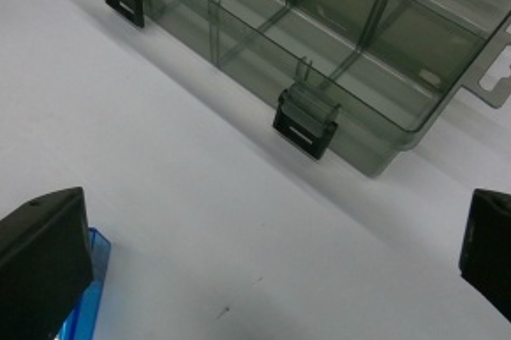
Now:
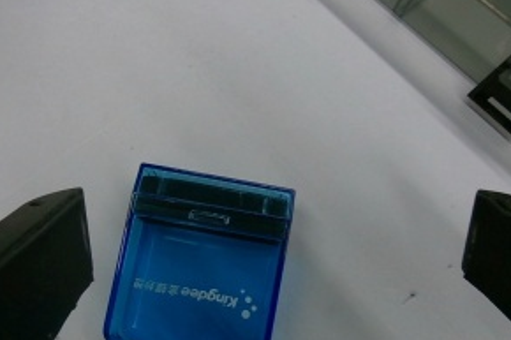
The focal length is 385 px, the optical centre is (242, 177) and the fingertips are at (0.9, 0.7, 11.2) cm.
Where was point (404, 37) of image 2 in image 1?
[224, 84]
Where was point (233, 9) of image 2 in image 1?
[73, 77]
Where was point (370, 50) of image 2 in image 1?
[195, 97]
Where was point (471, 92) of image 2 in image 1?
[274, 123]
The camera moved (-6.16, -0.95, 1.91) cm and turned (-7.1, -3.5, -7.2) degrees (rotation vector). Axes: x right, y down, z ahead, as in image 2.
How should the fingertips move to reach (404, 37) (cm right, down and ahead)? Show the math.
Match in image 1: (224, 84)
Lens distortion: small
Without the rotation = (224, 84) rotated by (7.1, 3.5, 7.2) degrees = (263, 32)
Shift in x = 263 - 404 = -141 px
Pixels from centre = 263 - 242 = 21 px
Depth = (focal length * move right - pixels from centre * move ahead) / shift = (385 * (-6.16) - 21 * 1.91) / (-141) = (-2371.6 - 40.11) / (-141) = -2411.71 / (-141) = 17.1 cm
Right of the camera = (x - centre x) * depth / focal length = (404 - 242) * 17.1 / 385 = 7.2 cm
Down from the camera = (y - centre y) * depth / focal length = (37 - 177) * 17.1 / 385 = -6.2 cm
From the fingertips = (right, down, depth) - fingertips = (7.2, -6.2, 17.1) - (0.9, 0.7, 11.2) = (6.3, -6.9, 5.9) cm
Between the fingers? no
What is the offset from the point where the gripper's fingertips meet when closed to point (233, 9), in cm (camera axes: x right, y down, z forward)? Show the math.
Match in image 1: (73, 77)
Lens distortion: small
Without the rotation = (73, 77) rotated by (7.1, 3.5, 7.2) degrees = (111, 8)
Shift in x = 111 - 233 = -122 px
Pixels from centre = 111 - 242 = -131 px
Depth = (focal length * move right - pixels from centre * move ahead) / shift = (385 * (-6.16) - (-131) * 1.91) / (-122) = (-2371.6 - (-250.21)) / (-122) = -2121.39 / (-122) = 17.4 cm
Right of the camera = (x - centre x) * depth / focal length = (233 - 242) * 17.4 / 385 = -0.4 cm
Down from the camera = (y - centre y) * depth / focal length = (9 - 177) * 17.4 / 385 = -7.6 cm
From the fingertips = (right, down, depth) - fingertips = (-0.4, -7.6, 17.4) - (0.9, 0.7, 11.2) = (-1.3, -8.3, 6.2) cm
Between the fingers? no
